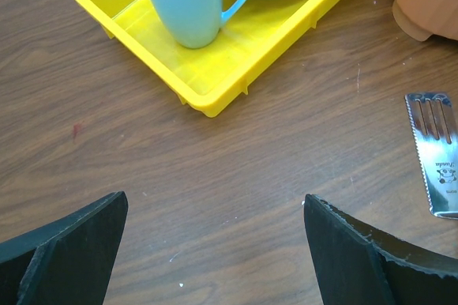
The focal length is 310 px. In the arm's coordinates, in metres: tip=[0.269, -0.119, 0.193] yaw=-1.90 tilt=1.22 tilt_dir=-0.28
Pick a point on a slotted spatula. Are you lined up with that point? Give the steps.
Slotted spatula: at (451, 193)
Spot straight below the gripper: (241, 238)
Offset right in the picture ~ 0.213 m
Offset up in the picture ~ 0.041 m
Picture right, in the arm's axes = (cos(yaw), sin(yaw)) = (cos(-1.90), sin(-1.90)) = (-0.323, -0.946)
Picture up, in the arm's axes = (-sin(yaw), cos(yaw)) = (0.946, -0.323)
Move = offset right * picture right + offset up * picture up = 0.213 * (-0.323, -0.946) + 0.041 * (0.946, -0.323) = (-0.030, -0.215) m
Target = tip + move = (0.269, -0.119) + (-0.030, -0.215) = (0.239, -0.334) m
Length of the move = sqrt((-0.030)**2 + (-0.215)**2) = 0.217 m
Lined up (within 0.02 m)? 0.217 >= 0.02, so no
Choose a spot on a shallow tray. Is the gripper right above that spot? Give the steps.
Shallow tray: at (208, 76)
Spot straight below the gripper: (241, 238)
Offset right in the picture ~ -0.037 m
Offset up in the picture ~ 0.193 m
Picture right, in the arm's axes = (cos(yaw), sin(yaw)) = (cos(-1.90), sin(-1.90)) = (-0.323, -0.946)
Picture up, in the arm's axes = (-sin(yaw), cos(yaw)) = (0.946, -0.323)
Move = offset right * picture right + offset up * picture up = -0.037 * (-0.323, -0.946) + 0.193 * (0.946, -0.323) = (0.195, -0.027) m
Target = tip + move = (0.269, -0.119) + (0.195, -0.027) = (0.464, -0.146) m
Length of the move = sqrt(0.195**2 + (-0.027)**2) = 0.197 m
Lined up (within 0.02 m)? 0.197 >= 0.02, so no
